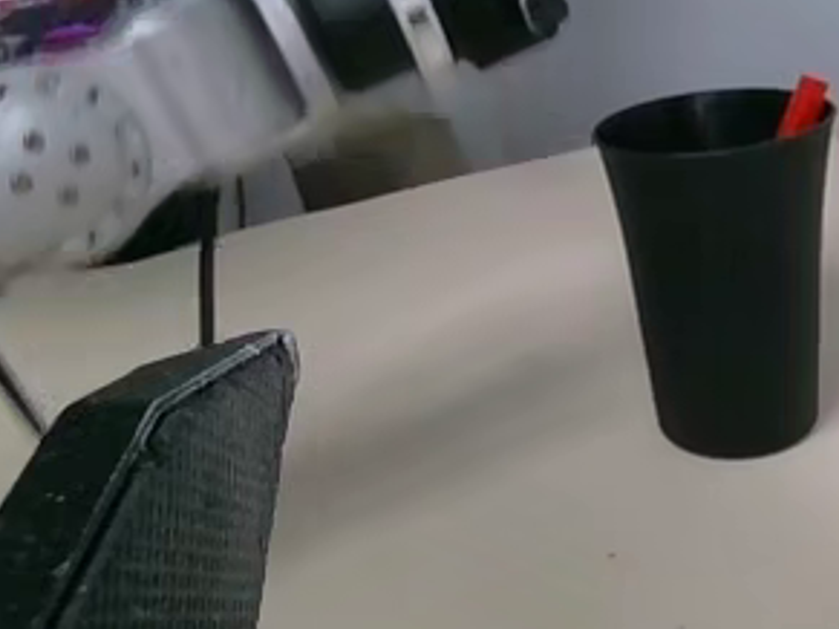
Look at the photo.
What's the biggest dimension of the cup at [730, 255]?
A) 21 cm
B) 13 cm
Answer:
B)
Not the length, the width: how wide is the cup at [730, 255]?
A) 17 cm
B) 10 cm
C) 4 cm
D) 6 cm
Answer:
D)
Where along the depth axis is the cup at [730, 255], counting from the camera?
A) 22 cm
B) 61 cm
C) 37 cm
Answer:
C)
